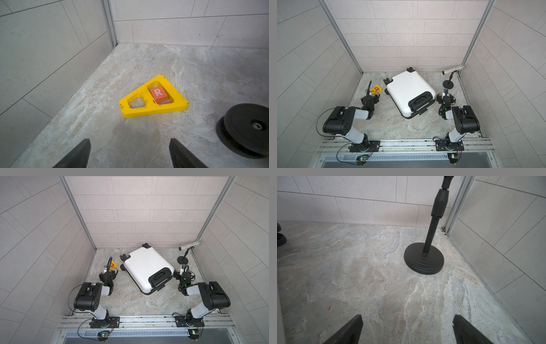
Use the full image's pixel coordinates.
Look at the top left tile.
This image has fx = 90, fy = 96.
How far do I shift left or right to line up with the yellow wedge-shaped holder seen at (154, 107) in centimeters? Use a full sentence.
In the left-right direction, the yellow wedge-shaped holder seen at (154, 107) is displaced from the claw by 4.3 cm to the right.
Please report the distance between the lens and the yellow wedge-shaped holder seen at (154, 107). (in centimeters) Use a full sentence.
Along the camera's viewing axis, the yellow wedge-shaped holder seen at (154, 107) is 18.0 cm out.
